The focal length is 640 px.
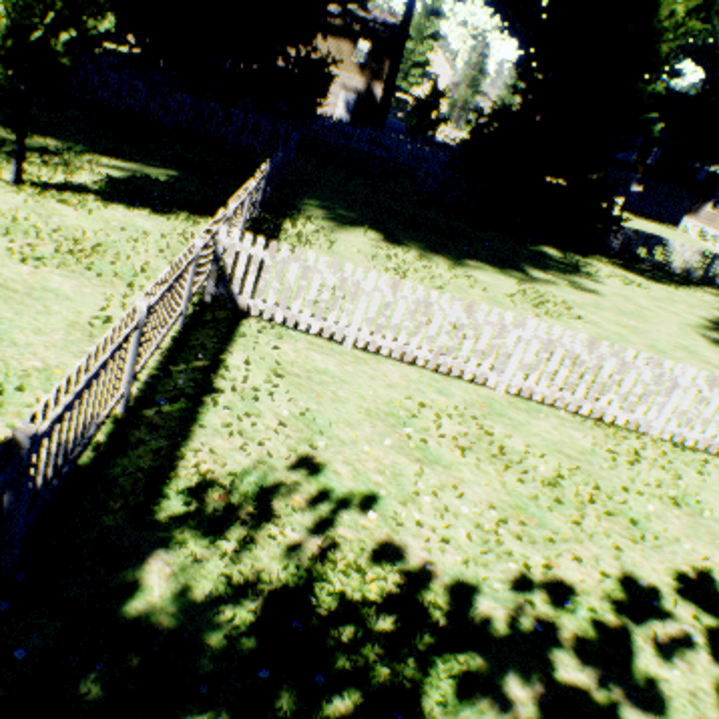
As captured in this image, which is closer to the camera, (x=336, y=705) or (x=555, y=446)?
(x=336, y=705)

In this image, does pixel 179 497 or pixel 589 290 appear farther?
pixel 589 290

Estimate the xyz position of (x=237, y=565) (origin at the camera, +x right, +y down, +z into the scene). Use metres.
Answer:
(-1.04, 1.71, 5.34)

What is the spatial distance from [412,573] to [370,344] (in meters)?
4.65

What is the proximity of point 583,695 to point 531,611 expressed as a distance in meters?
0.81

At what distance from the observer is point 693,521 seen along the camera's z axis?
8.85m

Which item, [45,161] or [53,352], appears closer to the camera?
[53,352]

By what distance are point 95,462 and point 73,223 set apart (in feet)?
23.2

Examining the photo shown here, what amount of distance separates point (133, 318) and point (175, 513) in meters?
1.92

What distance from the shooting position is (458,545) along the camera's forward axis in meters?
6.66

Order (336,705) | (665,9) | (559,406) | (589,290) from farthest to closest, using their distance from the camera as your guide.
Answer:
(665,9), (589,290), (559,406), (336,705)

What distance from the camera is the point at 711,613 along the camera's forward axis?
712cm

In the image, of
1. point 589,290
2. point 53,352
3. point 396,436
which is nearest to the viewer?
point 53,352

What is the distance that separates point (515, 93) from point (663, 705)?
24.5 metres

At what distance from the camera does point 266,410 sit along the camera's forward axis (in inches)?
302

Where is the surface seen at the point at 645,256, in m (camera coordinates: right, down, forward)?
(12.54, -4.70, 30.47)

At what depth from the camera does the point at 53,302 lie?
8.27 m

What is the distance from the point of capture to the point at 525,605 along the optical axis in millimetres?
6205

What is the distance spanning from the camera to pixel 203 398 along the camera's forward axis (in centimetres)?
743

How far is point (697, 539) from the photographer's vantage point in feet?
27.7

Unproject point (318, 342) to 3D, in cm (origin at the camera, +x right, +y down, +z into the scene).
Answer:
(-70, -28, 1001)

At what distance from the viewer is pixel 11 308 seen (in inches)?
305

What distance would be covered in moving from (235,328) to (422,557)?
4.64 m
